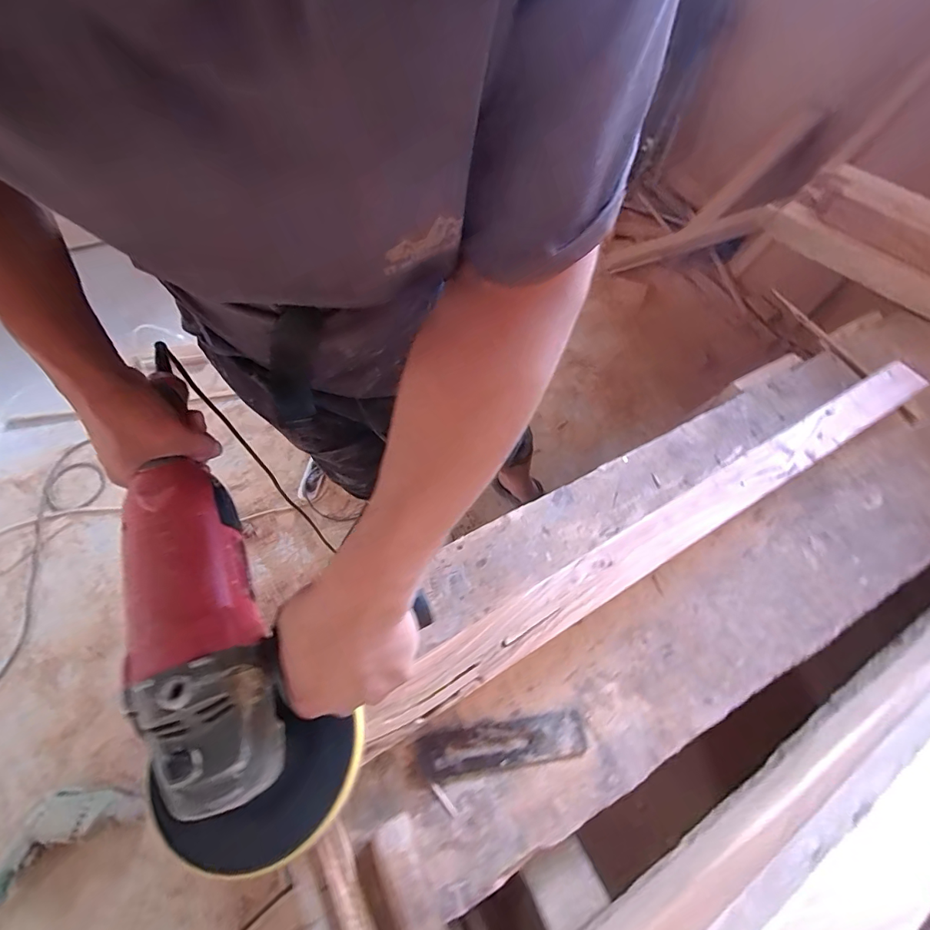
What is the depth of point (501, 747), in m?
0.431
